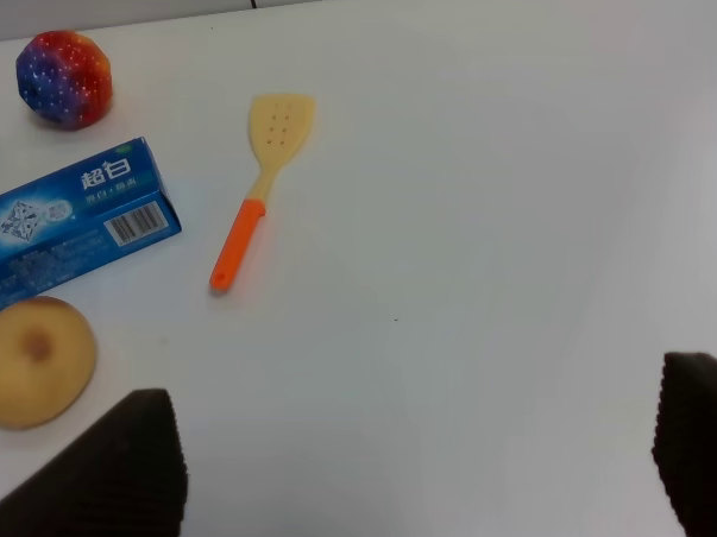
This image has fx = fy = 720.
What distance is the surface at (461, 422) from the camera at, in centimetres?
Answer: Maybe 40.6 cm.
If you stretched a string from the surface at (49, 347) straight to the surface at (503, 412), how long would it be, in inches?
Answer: Straight line: 10.3 in.
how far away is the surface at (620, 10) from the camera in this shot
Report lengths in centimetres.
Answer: Roughly 63.1 cm.
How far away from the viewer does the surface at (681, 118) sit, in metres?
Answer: The camera is 0.545 m from the surface at (681, 118).
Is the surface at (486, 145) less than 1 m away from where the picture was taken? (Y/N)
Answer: Y
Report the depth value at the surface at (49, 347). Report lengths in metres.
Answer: I'd estimate 0.422 m.
